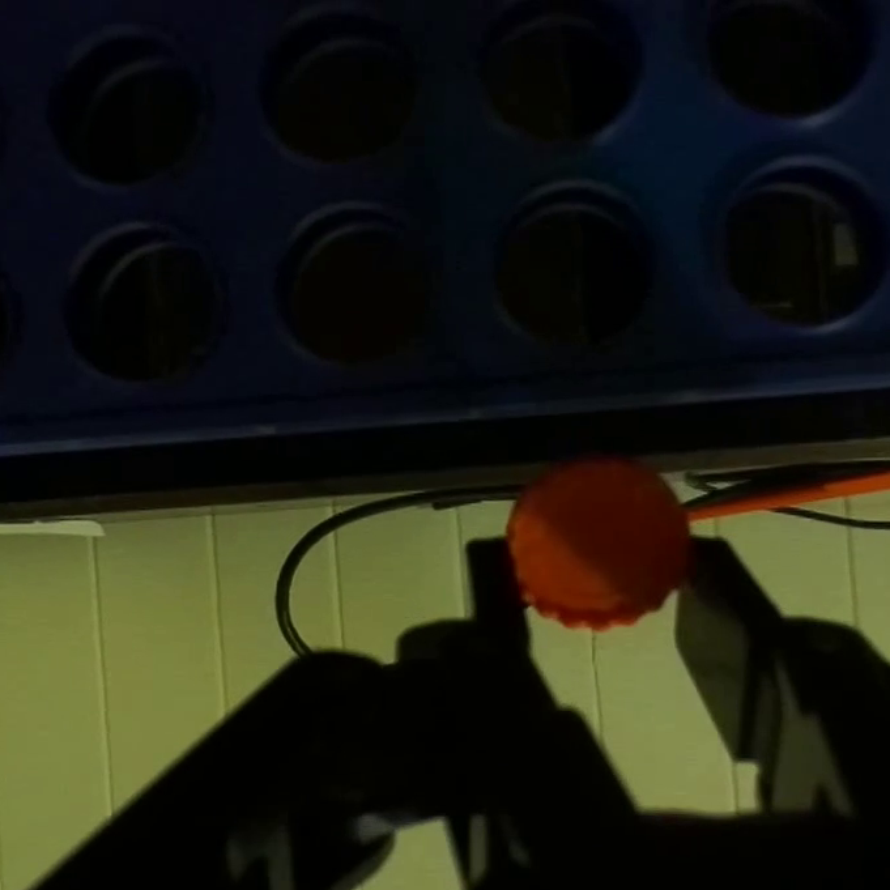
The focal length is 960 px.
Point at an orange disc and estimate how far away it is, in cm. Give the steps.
Location: (596, 527)
Edges: (515, 565), (687, 520)
Span in pixels = sqrt((687 - 515)**2 + (565 - 520)**2) = 178 px
Physical span ~ 2.9 cm
Depth = focal length * physical span / span in pixels = 960 * 2.9 / 178 = 15.6 cm
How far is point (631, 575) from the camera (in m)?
0.154
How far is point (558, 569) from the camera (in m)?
0.154
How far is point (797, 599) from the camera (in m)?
0.593
